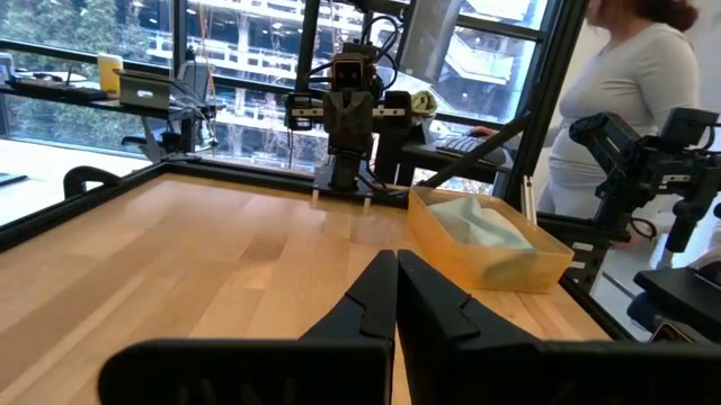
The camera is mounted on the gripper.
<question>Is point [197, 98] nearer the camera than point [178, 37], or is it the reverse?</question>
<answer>Point [197, 98].</answer>
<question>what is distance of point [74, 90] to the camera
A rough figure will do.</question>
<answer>1.9m.</answer>
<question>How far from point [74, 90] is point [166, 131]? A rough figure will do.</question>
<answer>0.5m.</answer>
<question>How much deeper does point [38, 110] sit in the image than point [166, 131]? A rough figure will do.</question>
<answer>0.9m.</answer>
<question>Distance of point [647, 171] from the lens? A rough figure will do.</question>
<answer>0.7m.</answer>
